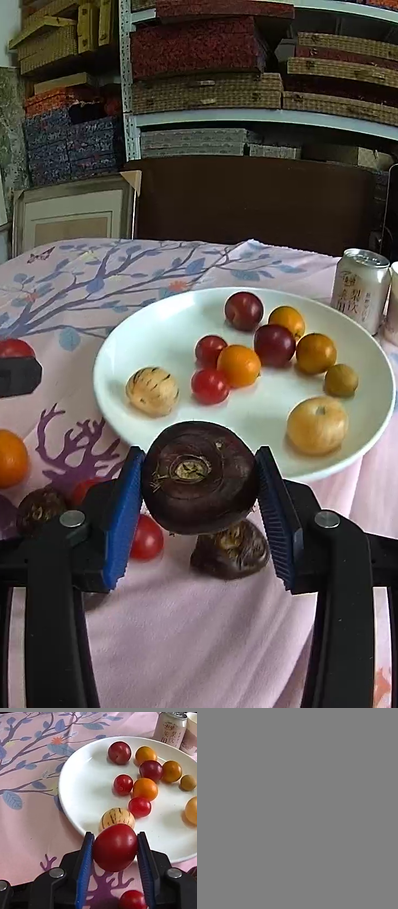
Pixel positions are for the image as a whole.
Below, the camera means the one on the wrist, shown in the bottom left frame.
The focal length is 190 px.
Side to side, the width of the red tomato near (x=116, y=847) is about three centimetres.
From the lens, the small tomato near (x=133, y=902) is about sixteen centimetres away.
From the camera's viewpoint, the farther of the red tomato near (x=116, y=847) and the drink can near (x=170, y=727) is the drink can.
